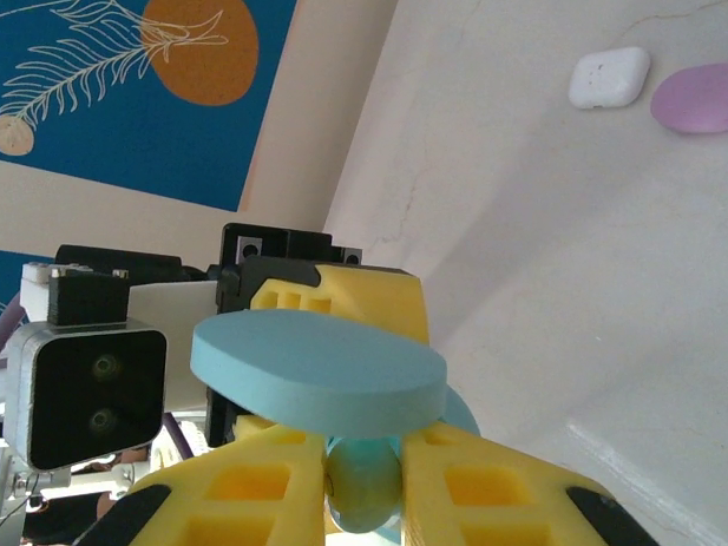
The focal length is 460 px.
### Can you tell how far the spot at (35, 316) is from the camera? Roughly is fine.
The spot at (35, 316) sits 157 mm from the camera.

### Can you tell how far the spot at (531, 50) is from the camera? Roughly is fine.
The spot at (531, 50) sits 456 mm from the camera.

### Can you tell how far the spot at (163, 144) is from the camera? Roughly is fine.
The spot at (163, 144) sits 659 mm from the camera.

